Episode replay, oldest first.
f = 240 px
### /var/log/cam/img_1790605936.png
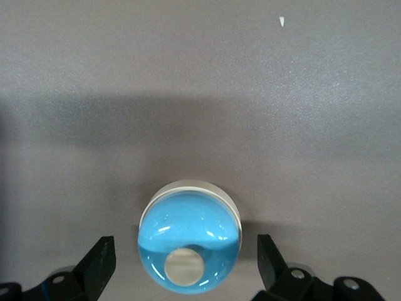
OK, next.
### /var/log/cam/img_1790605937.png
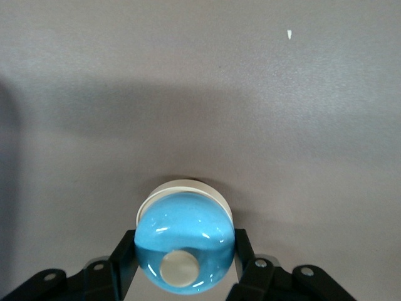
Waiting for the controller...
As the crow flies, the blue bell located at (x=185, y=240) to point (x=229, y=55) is 10.9 centimeters.
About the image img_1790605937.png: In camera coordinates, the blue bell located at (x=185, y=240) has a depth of 11.9 centimeters.
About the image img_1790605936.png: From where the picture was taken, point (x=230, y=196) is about 15.4 centimeters away.
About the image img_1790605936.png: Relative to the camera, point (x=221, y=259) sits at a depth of 12.2 centimeters.
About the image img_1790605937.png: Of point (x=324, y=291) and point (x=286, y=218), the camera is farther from point (x=286, y=218).
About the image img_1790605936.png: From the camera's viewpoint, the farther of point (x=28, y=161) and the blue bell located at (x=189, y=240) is point (x=28, y=161).
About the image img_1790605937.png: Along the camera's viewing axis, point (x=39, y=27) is 14.9 centimeters out.
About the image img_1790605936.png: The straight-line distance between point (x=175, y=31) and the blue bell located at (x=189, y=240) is 11.4 centimeters.
